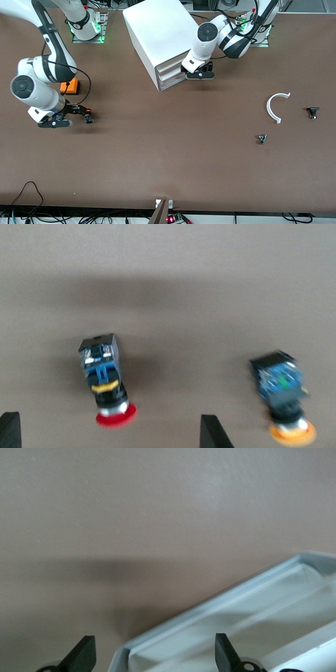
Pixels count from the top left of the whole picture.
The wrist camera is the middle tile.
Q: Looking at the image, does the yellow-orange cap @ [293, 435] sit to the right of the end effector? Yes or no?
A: yes
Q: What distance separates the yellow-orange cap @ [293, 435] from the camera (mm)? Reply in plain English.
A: The camera is separated from the yellow-orange cap @ [293, 435] by 280 millimeters.
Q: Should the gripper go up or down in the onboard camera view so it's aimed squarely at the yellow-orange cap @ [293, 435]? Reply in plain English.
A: Pointing the TCP at the yellow-orange cap @ [293, 435] means moving it in the image down.
